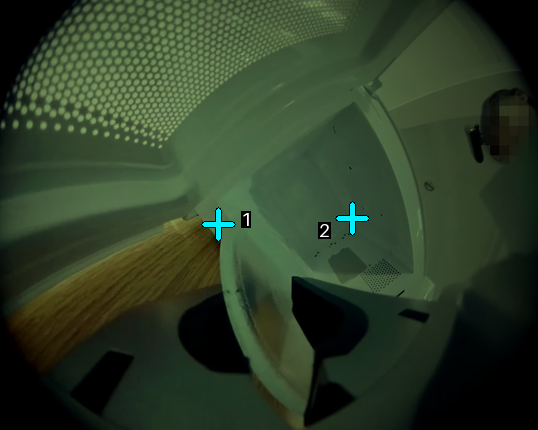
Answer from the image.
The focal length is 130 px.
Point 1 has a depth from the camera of 123 millimetres.
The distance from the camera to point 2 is 323 millimetres.
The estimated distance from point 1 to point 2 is 350 millimetres.
